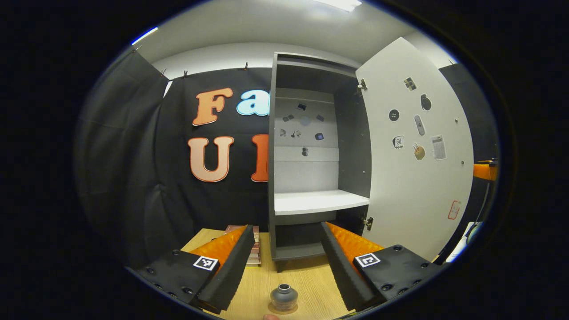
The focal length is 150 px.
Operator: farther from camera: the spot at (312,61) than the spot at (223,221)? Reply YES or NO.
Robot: NO
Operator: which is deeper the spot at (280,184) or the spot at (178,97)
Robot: The spot at (178,97) is the more distant one.
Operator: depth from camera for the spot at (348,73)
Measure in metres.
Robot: The depth is 0.461 meters.
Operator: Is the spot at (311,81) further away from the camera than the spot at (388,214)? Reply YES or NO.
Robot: YES
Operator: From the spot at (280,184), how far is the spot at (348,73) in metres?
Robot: They're about 0.690 meters apart.
